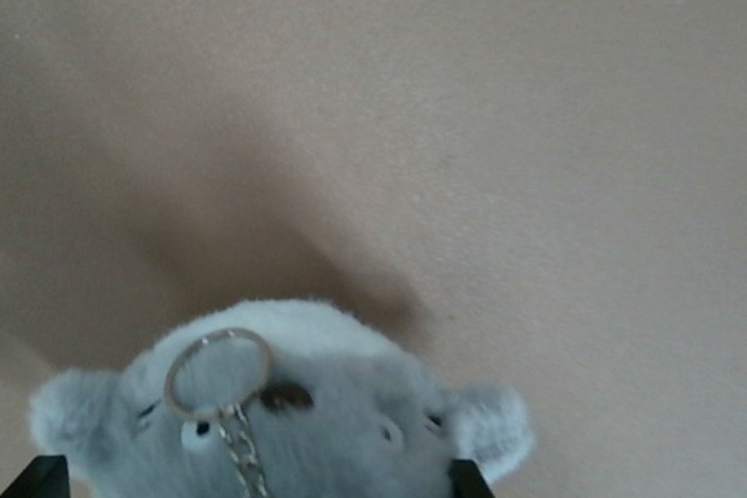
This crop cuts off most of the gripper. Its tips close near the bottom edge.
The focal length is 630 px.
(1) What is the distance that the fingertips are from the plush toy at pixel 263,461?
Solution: roughly 4.0cm
